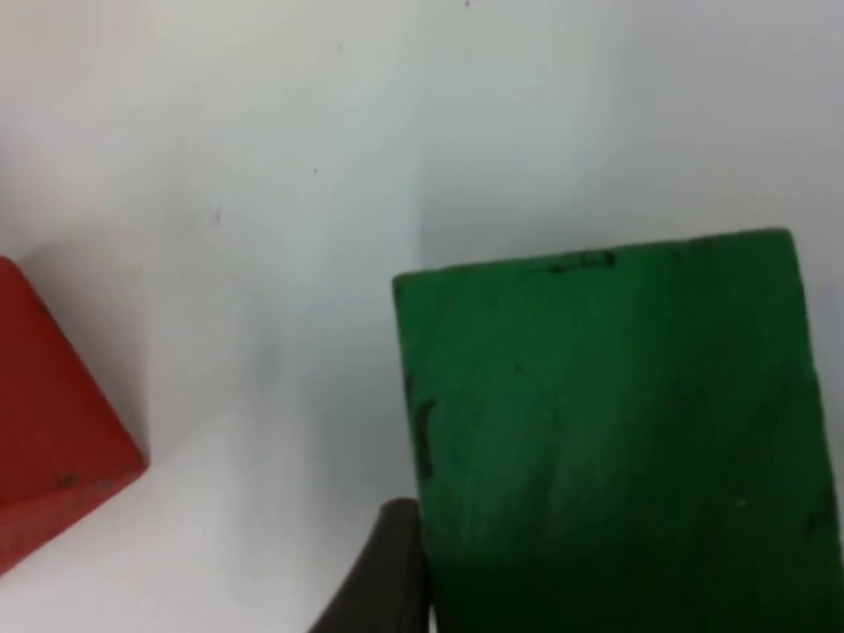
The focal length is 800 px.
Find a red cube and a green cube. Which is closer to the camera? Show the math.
Red cube: pixel (46, 437), depth ≈ 13.0 cm
Green cube: pixel (607, 437), depth ≈ 9.8 cm
Comparison: 9.8 < 13.0
Answer: green cube
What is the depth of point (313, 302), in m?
0.156
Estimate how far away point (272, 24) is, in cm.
16.0
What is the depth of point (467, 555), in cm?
9.8
